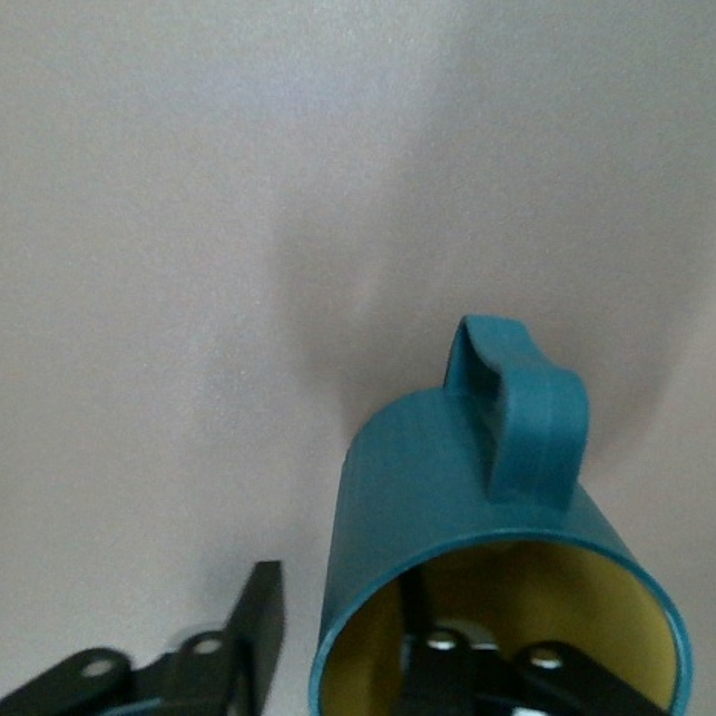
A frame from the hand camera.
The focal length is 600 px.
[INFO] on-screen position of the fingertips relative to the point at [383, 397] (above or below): below
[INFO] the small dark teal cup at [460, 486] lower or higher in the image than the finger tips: higher
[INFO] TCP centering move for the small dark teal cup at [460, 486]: right: 1.1 inches, up: 1.6 inches
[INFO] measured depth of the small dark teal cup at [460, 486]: 5.0 inches
